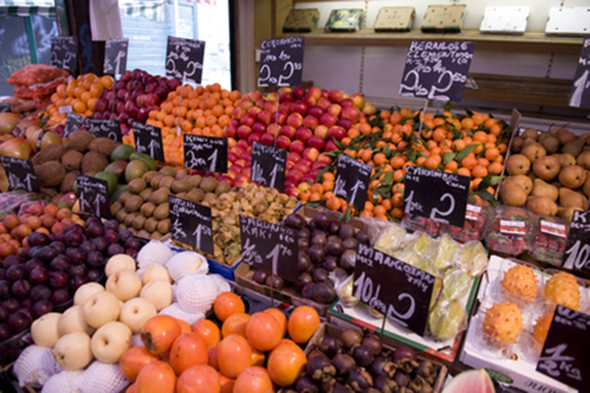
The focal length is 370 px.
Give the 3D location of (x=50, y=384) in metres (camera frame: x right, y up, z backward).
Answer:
(-0.88, -0.67, -1.34)

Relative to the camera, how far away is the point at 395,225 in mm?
1966

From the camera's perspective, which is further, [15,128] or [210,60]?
[210,60]

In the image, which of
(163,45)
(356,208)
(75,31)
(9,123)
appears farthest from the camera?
(163,45)

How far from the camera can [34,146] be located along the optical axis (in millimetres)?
3123

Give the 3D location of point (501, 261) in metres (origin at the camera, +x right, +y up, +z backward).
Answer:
(1.02, -0.32, -1.84)

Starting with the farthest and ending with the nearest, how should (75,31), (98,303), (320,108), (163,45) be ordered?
(163,45)
(75,31)
(320,108)
(98,303)

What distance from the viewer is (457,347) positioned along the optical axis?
1.41 m

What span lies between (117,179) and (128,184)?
22cm

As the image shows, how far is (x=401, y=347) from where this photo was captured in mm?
1312

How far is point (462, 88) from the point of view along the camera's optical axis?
89.6 inches

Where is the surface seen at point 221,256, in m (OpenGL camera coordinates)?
(-0.38, -0.31, -1.92)

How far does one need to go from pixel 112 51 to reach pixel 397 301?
11.3ft

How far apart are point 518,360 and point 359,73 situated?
5.26 m

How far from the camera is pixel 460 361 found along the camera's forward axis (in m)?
1.39

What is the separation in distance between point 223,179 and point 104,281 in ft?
3.28

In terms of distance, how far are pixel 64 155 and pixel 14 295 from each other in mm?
1411

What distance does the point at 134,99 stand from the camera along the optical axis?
3818mm

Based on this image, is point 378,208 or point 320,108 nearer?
point 378,208

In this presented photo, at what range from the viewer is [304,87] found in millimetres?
6074

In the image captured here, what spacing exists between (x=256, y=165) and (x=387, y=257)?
131 cm

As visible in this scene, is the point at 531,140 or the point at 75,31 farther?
the point at 75,31

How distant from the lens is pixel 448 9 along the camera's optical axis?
4.70m
